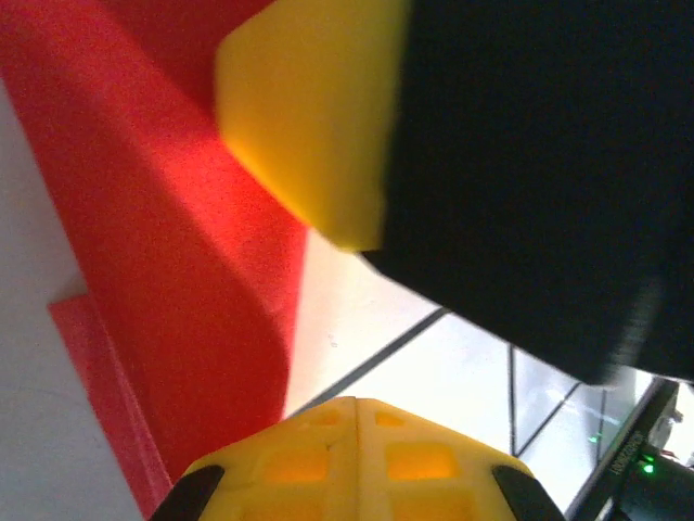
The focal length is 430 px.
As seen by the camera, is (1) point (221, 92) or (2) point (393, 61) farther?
(1) point (221, 92)

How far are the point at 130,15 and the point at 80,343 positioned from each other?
4.9cm

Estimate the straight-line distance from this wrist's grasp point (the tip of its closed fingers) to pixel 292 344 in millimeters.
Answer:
21

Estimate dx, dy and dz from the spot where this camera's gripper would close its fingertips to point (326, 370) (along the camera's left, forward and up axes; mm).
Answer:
(6, 9, 8)

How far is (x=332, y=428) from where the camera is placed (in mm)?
76

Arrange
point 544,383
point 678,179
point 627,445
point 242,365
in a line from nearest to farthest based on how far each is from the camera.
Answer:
point 678,179 → point 242,365 → point 544,383 → point 627,445

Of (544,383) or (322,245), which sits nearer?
(322,245)

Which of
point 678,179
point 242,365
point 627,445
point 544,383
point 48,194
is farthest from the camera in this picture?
point 627,445

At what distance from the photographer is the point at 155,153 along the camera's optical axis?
67mm

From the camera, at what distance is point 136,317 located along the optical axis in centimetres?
7.1

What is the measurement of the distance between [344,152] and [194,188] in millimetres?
36

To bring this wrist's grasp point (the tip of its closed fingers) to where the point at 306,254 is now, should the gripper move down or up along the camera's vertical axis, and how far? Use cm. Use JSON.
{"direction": "up", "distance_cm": 3.6}

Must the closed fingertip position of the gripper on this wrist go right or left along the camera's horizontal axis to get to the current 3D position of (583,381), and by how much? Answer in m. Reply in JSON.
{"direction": "right", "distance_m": 0.027}

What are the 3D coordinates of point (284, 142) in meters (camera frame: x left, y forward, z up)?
(0.008, 0.055, 0.016)

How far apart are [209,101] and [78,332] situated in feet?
0.14

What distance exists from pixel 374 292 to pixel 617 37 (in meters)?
0.08

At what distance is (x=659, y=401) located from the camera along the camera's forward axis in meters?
0.34

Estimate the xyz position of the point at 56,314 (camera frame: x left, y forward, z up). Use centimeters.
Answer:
(4.3, 6.4, -0.8)

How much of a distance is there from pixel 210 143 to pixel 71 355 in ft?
0.13

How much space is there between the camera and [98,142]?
0.06m

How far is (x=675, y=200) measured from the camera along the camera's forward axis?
0.04 m

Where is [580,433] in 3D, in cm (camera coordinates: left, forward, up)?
(-13.6, 24.6, -9.9)

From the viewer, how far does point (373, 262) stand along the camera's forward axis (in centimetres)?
5.2

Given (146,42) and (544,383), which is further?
(544,383)

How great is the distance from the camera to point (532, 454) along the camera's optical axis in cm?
20.4

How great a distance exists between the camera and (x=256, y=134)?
60mm
